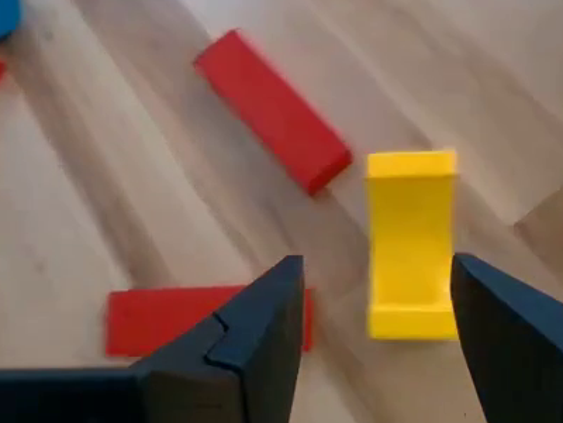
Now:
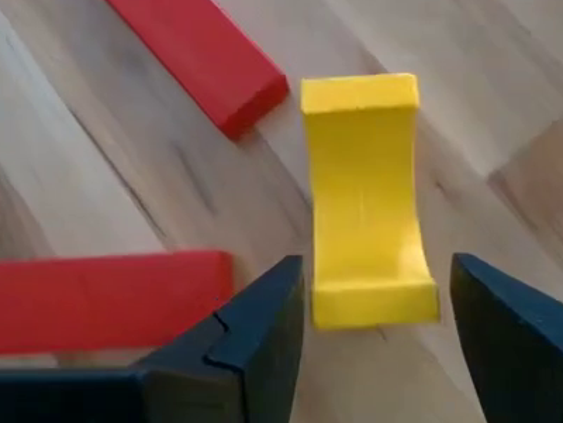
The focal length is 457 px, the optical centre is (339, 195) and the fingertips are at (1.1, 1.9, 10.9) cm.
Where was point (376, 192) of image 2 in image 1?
[421, 239]
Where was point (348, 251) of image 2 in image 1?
[398, 283]
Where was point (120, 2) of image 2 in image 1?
[230, 97]
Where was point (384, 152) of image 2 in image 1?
[429, 209]
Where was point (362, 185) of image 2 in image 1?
[412, 234]
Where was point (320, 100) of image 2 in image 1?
[380, 170]
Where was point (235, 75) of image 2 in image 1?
[313, 149]
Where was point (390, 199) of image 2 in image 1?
[433, 244]
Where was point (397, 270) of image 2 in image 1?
[437, 297]
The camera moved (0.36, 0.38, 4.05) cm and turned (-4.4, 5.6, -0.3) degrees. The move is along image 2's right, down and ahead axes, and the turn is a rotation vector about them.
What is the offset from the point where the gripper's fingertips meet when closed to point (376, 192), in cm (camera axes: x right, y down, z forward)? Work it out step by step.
Same point in image 1: (421, 239)
Lens distortion: small
Without the rotation = (421, 239) rotated by (4.4, -5.6, 0.3) degrees = (375, 204)
Shift in y = 204 - 192 = 12 px
Pixels from centre = 204 - 195 = 9 px
Depth = (focal length · move down - pixels from centre · move ahead) / shift = (457 · 0.38 - 9 · 4.05) / 12 = (173.66 - 36.45) / 12 = 137.21 / 12 = 11.4 cm
Right of the camera = (x - centre x) · depth / focal length = (376 - 339) · 11.4 / 457 = 0.9 cm
Down from the camera = (y - centre y) · depth / focal length = (192 - 195) · 11.4 / 457 = -0.1 cm
Offset = (right, down, depth) - fingertips = (0.9, -0.1, 11.4) - (1.1, 1.9, 10.9) = (-0.2, -2.0, 0.5) cm
Between the fingers? maybe
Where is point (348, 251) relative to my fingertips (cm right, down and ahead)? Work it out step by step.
Same point in image 1: (398, 283)
Lens distortion: small
Without the rotation = (398, 283) rotated by (4.4, -5.6, 0.3) degrees = (352, 247)
Shift in x = 352 - 348 = 4 px, too small to triangulate
Estimated depth ≈ 11.6 cm
Right of the camera = (x - centre x) · depth / focal length = (348 - 339) · 11.6 / 457 = 0.2 cm
Down from the camera = (y - centre y) · depth / focal length = (251 - 195) · 11.6 / 457 = 1.4 cm
Offset = (right, down, depth) - fingertips = (0.2, 1.4, 11.6) - (1.1, 1.9, 10.9) = (-0.9, -0.5, 0.7) cm
Between the fingers? maybe
